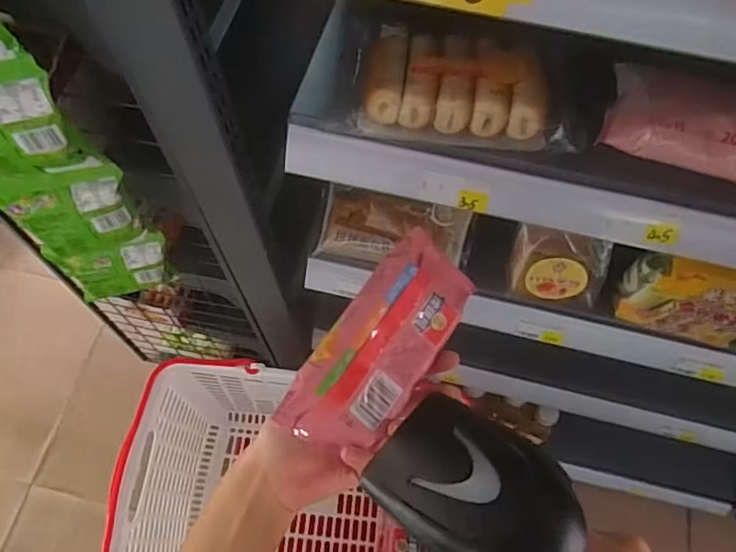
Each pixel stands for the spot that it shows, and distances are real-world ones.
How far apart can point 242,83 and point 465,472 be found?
592 millimetres

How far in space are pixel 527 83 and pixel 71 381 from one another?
1.27 meters

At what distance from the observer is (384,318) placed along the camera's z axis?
14.69 inches

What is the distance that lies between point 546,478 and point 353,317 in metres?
0.15

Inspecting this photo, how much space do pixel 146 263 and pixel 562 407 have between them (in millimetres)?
729

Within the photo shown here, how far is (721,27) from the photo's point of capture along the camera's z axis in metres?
0.37

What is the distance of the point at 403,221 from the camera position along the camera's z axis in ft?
2.29

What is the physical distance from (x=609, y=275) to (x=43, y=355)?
1.31 m

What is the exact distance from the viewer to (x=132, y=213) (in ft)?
1.91

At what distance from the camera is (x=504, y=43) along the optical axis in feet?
1.70

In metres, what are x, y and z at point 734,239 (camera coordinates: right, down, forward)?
(0.337, -0.034, 0.540)

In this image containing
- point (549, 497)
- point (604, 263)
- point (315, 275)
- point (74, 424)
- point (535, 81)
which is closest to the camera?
point (549, 497)

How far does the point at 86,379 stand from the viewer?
1370 mm

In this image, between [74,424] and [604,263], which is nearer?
[604,263]

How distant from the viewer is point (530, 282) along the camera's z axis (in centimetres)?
68.2

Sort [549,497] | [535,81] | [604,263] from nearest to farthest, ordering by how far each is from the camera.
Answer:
[549,497] < [535,81] < [604,263]

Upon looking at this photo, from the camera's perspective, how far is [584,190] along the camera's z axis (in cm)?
50.3

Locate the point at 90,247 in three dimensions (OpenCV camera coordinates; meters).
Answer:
(-0.282, -0.029, 0.590)

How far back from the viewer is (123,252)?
0.65m

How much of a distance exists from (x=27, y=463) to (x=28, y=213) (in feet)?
3.23

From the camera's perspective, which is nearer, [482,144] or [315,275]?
[482,144]

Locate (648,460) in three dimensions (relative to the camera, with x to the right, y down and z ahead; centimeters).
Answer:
(69.6, 45.7, 147.0)

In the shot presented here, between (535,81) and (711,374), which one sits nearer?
(535,81)
